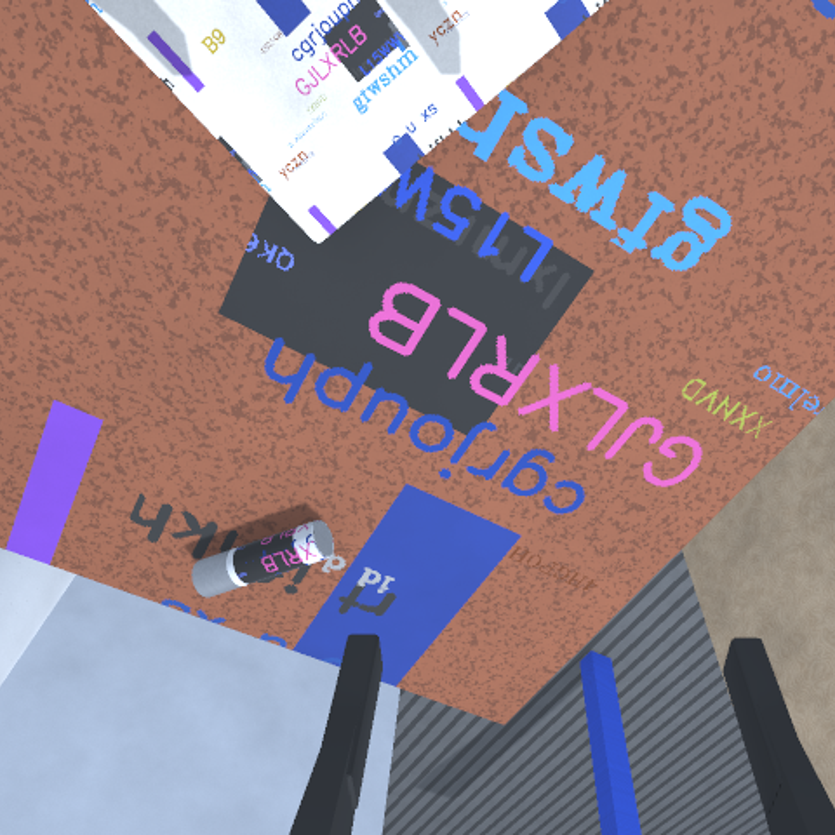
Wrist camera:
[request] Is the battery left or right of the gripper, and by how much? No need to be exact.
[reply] Best guess: 121 mm left.
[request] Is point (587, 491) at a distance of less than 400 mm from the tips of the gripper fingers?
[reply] Yep
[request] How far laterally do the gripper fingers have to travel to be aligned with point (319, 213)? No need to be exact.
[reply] It's 74 mm left.
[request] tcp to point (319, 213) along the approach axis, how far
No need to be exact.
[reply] Approximately 147 mm.
